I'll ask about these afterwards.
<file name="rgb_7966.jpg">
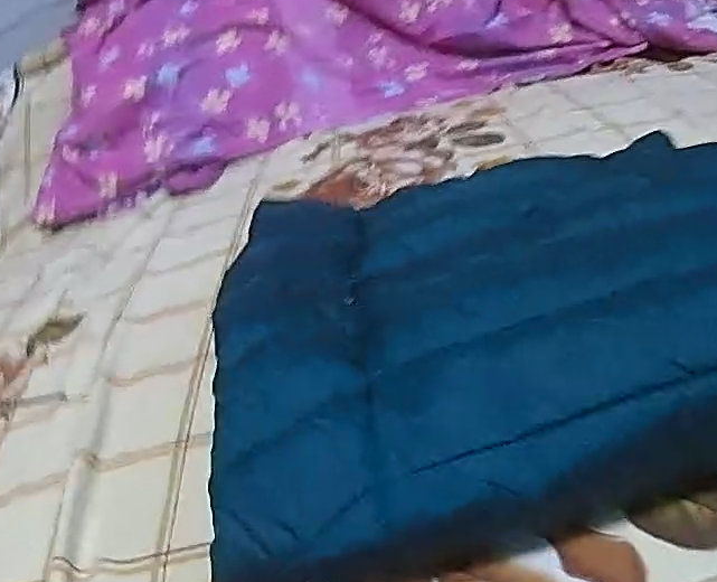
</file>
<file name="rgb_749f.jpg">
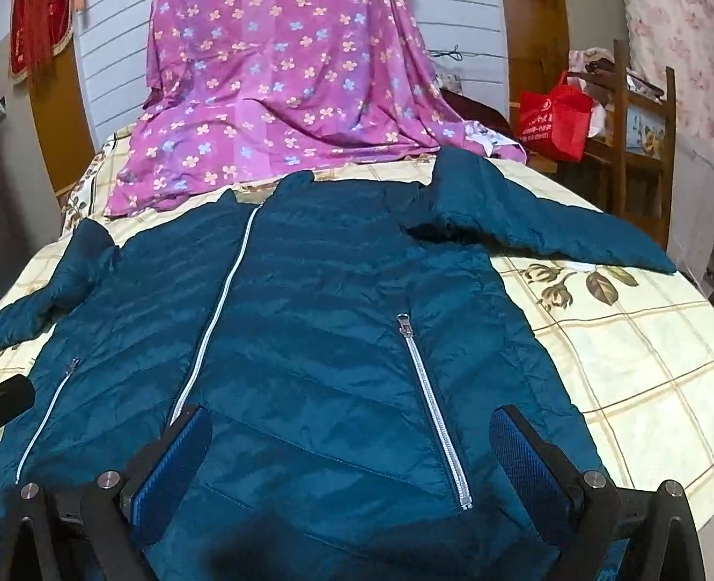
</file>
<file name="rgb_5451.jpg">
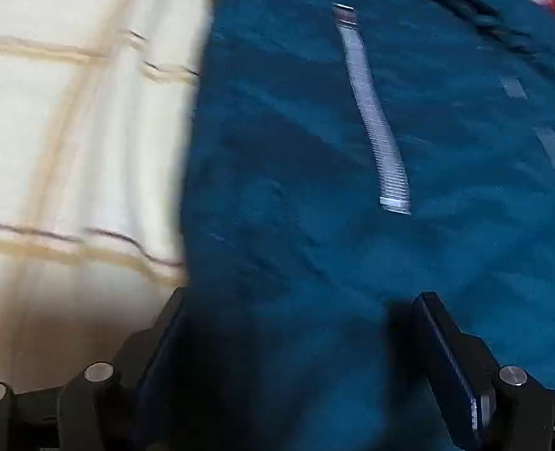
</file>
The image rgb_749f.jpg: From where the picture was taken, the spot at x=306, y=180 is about 596 millimeters away.
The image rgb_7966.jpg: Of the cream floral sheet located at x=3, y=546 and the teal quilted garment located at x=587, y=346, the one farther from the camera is the cream floral sheet.
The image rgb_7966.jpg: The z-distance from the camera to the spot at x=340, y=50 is 1170 millimeters.
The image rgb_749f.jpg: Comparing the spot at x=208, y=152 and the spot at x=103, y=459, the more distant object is the spot at x=208, y=152.
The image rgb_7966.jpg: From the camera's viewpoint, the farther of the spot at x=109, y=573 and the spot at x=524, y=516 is the spot at x=109, y=573.
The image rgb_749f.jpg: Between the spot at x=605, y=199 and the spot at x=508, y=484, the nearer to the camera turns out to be the spot at x=508, y=484.
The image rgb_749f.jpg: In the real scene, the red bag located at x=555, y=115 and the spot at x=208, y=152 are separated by 1157 millimeters, point to point.
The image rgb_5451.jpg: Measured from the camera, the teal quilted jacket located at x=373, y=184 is 161 millimeters away.
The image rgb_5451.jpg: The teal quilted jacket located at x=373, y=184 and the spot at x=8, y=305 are 152 millimeters apart.
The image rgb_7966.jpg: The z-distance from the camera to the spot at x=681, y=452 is 274 millimeters.
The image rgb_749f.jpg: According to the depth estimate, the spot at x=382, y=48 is 880 millimeters from the camera.
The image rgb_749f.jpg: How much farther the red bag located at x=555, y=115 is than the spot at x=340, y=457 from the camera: 739 millimeters.
